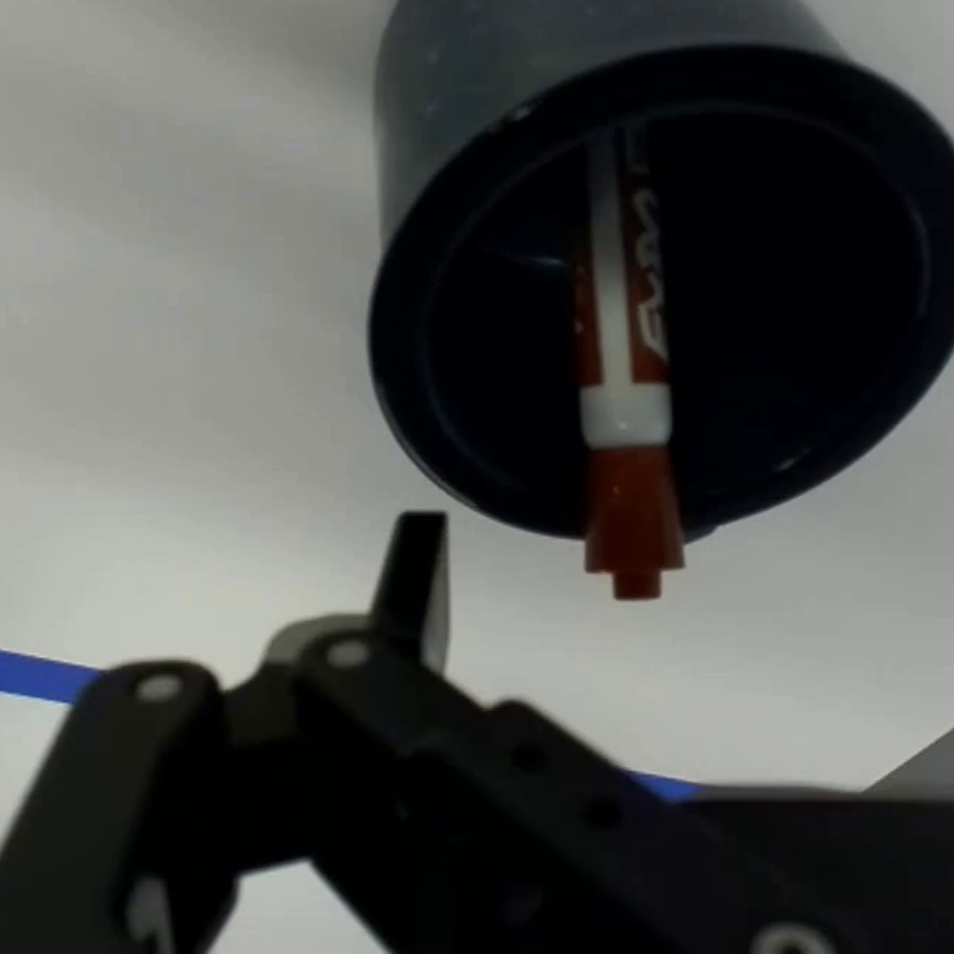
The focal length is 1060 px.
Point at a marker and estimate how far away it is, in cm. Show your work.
Location: (634, 521)
Edge pixels: (578, 365), (668, 361)
Size in the image = √((668 − 578)² + (365 − 361)²) = 90 px
Actual size ≈ 1.6 cm
Depth = focal length × actual size / size in the image = 1060 × 1.6 / 90 = 18.8 cm
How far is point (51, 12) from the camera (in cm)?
21.8
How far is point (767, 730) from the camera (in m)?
0.469
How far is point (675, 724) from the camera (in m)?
0.454
